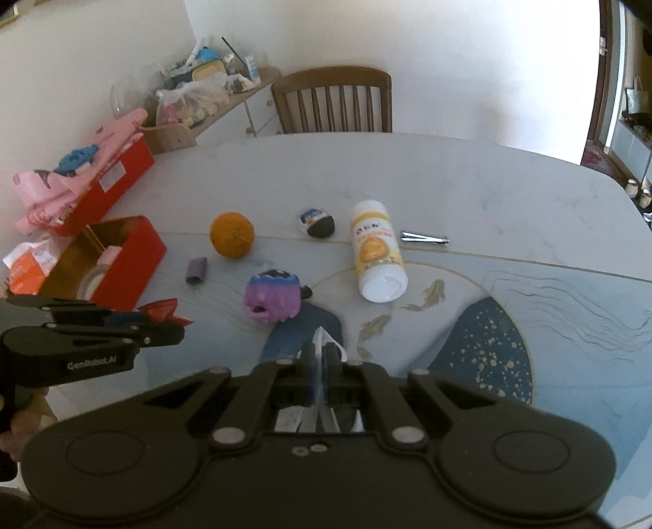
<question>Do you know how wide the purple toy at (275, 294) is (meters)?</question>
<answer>approx. 0.052 m</answer>
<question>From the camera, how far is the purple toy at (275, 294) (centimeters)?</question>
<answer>approx. 25.7 cm</answer>
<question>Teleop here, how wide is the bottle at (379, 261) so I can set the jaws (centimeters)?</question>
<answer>approx. 4.2 cm</answer>
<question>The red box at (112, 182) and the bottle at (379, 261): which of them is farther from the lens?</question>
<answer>the red box</answer>
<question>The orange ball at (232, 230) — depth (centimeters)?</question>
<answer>approx. 32.5 cm</answer>
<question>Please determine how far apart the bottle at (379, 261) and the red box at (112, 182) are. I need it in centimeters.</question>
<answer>approx. 63.1 cm</answer>
